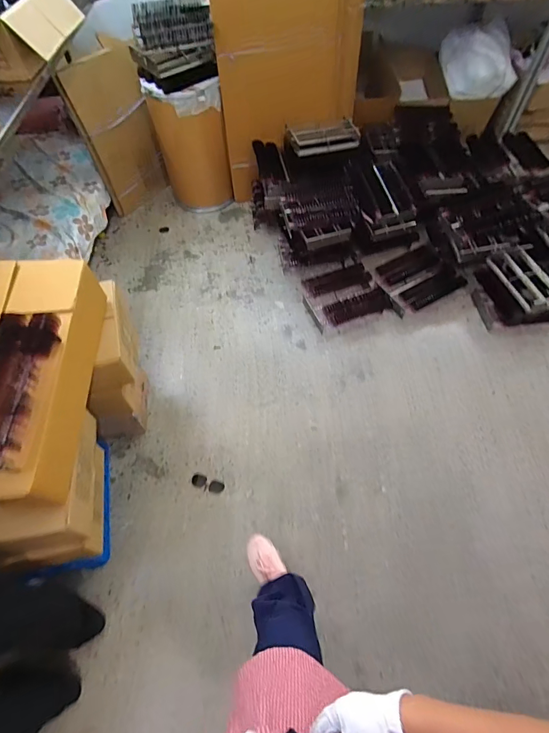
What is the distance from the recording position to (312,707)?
55.1cm

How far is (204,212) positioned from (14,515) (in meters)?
1.76

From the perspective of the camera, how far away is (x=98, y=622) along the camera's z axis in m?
1.09

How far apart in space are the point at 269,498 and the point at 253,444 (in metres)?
0.20

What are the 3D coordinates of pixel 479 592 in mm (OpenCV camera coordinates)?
(634, 696, 1173)

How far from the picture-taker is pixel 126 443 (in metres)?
1.41

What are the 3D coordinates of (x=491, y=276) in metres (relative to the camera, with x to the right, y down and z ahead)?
(0.918, -0.383, 1.612)

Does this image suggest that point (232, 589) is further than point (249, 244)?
No

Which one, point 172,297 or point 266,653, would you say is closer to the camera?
point 266,653

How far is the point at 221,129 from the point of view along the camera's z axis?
73.59 inches

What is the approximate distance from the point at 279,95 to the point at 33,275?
4.822ft

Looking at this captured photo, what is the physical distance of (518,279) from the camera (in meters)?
1.55

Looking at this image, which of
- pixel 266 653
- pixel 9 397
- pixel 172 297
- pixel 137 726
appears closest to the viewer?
pixel 266 653

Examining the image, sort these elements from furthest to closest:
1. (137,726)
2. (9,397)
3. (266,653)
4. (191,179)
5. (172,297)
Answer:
(191,179), (172,297), (137,726), (9,397), (266,653)

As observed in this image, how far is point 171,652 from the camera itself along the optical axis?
1.10 metres

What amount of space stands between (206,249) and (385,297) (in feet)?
3.03

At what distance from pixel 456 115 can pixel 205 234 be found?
1.69 meters

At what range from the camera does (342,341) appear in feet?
5.32

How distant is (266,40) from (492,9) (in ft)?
4.35

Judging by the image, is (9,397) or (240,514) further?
(240,514)

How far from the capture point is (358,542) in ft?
4.04

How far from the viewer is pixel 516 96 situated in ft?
6.92

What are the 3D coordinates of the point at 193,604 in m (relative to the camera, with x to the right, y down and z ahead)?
(-0.246, 0.720, 1.153)
